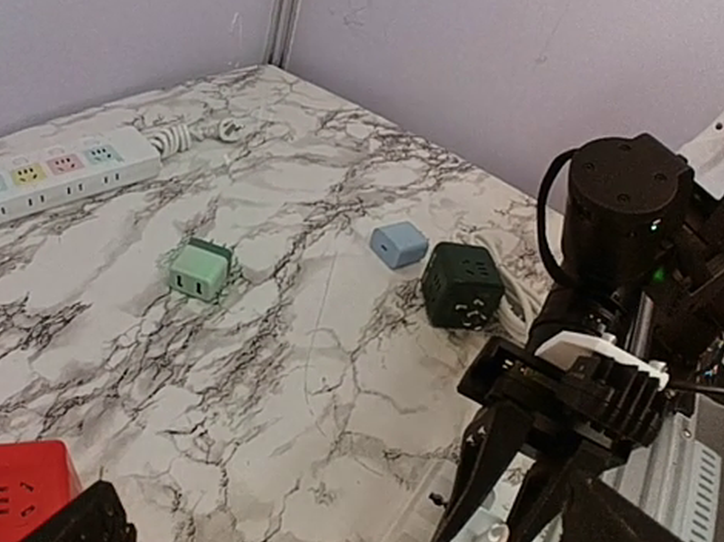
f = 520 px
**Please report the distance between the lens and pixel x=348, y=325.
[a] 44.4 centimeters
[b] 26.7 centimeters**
a

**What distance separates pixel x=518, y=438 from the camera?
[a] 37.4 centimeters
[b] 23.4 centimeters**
b

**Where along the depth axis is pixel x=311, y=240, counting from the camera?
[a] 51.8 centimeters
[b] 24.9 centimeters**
a

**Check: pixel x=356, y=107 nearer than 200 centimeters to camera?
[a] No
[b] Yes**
b

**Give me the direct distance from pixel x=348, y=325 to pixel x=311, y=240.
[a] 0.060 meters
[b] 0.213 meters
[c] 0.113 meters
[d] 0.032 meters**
c

